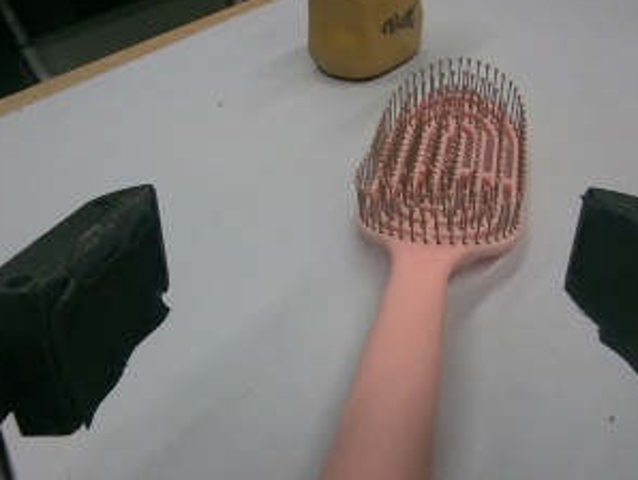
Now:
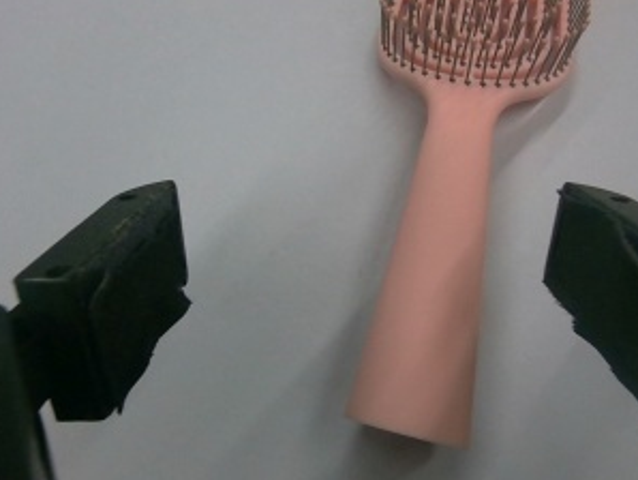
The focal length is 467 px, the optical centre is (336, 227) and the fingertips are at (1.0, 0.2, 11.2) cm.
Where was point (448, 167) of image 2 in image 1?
[407, 310]
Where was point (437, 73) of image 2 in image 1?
[400, 234]
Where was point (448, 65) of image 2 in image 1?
[410, 228]
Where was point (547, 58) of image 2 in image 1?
[500, 219]
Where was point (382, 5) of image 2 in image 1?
[357, 187]
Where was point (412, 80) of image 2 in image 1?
[382, 240]
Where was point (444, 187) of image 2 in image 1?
[402, 327]
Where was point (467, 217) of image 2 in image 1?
[423, 353]
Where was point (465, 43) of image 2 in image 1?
[426, 212]
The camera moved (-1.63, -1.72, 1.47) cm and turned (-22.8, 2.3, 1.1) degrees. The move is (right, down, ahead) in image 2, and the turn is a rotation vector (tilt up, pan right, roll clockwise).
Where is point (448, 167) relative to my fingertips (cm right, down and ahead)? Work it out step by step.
Same point in image 1: (407, 310)
Lens distortion: small
With the camera's turn undone = (407, 310) rotated by (22.8, -2.3, -1.1) degrees = (388, 120)
Parallax in x = 388 − 448 = -60 px
Pixels from centre = 388 − 336 = 52 px
Depth = (focal length × move right − pixels from centre × move ahead) / parallax = (467 × (-1.63) − 52 × 1.47) / (-60) = (-761.21 − 76.44) / (-60) = -837.65 / (-60) = 14.0 cm
Right of the camera = (x − centre x) × depth / focal length = (448 − 336) × 14.0 / 467 = 3.4 cm
Down from the camera = (y − centre y) × depth / focal length = (167 − 227) × 14.0 / 467 = -1.8 cm
From the fingertips = (right, down, depth) − fingertips = (3.4, -1.8, 14.0) − (1.0, 0.2, 11.2) = (2.4, -2.0, 2.8) cm
If I closed now, would that point be between the fingertips? no
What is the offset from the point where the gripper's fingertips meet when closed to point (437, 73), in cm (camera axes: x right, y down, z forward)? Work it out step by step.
Same point in image 1: (400, 234)
Lens distortion: small
With the camera's turn undone = (400, 234) rotated by (22.8, -2.3, -1.1) degrees = (383, 38)
Parallax in x = 383 − 437 = -54 px
Pixels from centre = 383 − 336 = 47 px
Depth = (focal length × move right − pixels from centre × move ahead) / parallax = (467 × (-1.63) − 47 × 1.47) / (-54) = (-761.21 − 69.09) / (-54) = -830.3 / (-54) = 15.4 cm
Right of the camera = (x − centre x) × depth / focal length = (437 − 336) × 15.4 / 467 = 3.3 cm
Down from the camera = (y − centre y) × depth / focal length = (73 − 227) × 15.4 / 467 = -5.1 cm
From the fingertips = (right, down, depth) − fingertips = (3.3, -5.1, 15.4) − (1.0, 0.2, 11.2) = (2.3, -5.3, 4.2) cm
If I closed now, would that point be between the fingertips? no
